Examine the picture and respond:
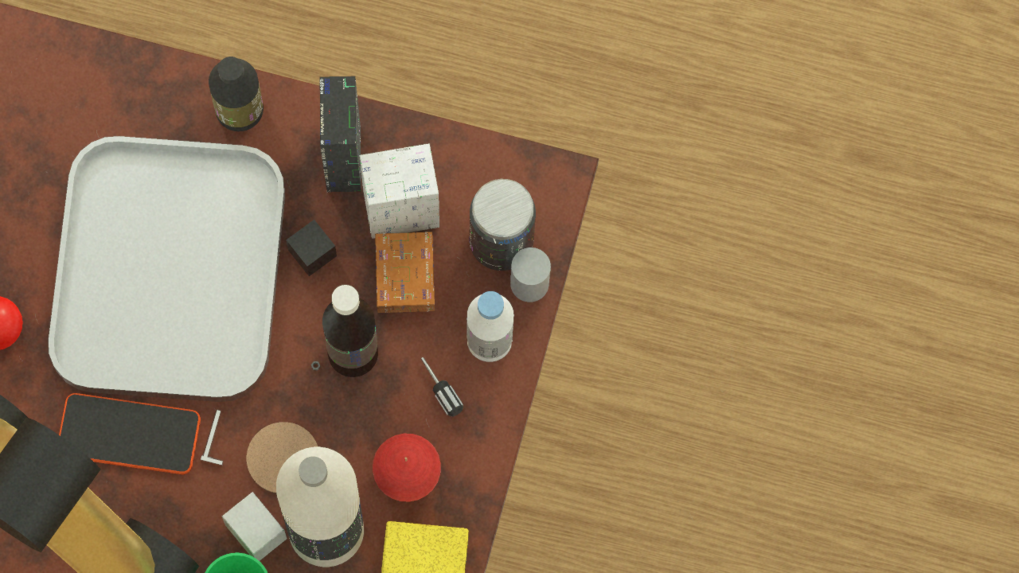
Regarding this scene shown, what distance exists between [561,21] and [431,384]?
115.6 cm

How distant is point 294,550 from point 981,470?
4.255ft

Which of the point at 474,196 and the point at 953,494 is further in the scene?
the point at 953,494

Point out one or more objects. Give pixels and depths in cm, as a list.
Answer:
- bottle [489, 326]: 323.1 cm

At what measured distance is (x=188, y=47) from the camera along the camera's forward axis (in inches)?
170.51

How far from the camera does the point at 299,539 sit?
315.2 centimetres

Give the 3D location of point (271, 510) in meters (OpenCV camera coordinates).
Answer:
(-0.279, 0.262, 3.292)

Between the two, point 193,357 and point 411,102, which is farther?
point 411,102

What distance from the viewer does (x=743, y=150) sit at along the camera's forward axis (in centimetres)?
429.7

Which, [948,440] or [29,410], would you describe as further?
[948,440]

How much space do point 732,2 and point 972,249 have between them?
534 mm

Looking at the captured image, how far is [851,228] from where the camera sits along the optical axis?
426.4cm

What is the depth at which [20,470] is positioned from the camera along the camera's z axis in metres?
2.88

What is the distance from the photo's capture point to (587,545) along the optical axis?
13.509ft

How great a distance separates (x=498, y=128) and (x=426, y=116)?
870 mm

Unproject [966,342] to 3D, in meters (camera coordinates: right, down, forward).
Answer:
(0.685, 0.084, 4.215)

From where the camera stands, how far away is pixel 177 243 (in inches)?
133.11

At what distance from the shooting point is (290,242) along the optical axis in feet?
10.97
